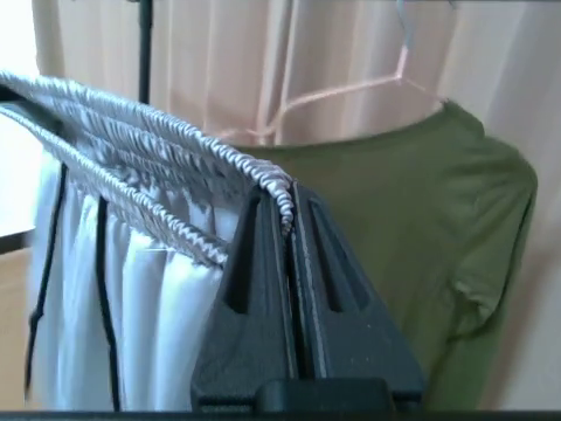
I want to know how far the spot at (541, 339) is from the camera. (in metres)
0.562 m
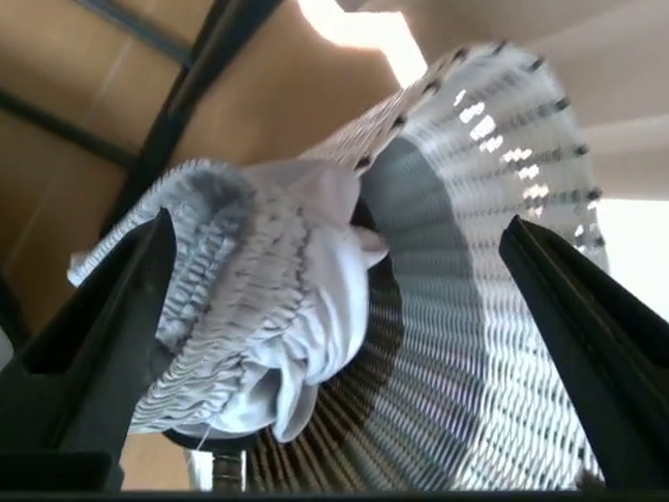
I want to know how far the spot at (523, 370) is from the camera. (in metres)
0.453 m
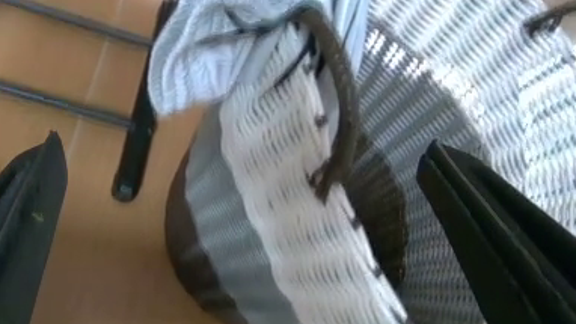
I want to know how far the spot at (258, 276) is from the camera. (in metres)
0.484 m
